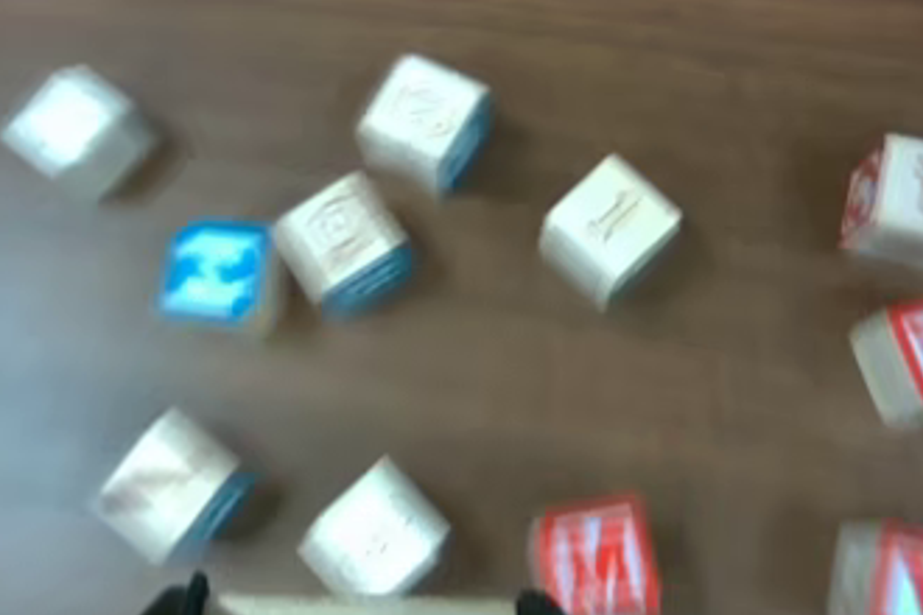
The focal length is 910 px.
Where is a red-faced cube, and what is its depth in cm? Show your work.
Location: (594, 540)
Edge pixels: (538, 584), (653, 559)
Apparent span = √((653 - 538)² + (584 - 559)²) = 118 px
True span ≈ 3.3 cm
Distance = focal length · true span / apparent span = 910 · 3.3 / 118 = 25.4 cm
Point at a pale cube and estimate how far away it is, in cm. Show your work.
Location: (76, 132)
Edge pixels: (37, 95), (127, 175)
Apparent span = √((127 - 37)² + (175 - 95)²) = 120 px
True span ≈ 4.1 cm
Distance = focal length · true span / apparent span = 910 · 4.1 / 120 = 31.1 cm
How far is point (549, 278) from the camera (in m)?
0.312
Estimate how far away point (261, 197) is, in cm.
33.4
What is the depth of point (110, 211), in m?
0.341
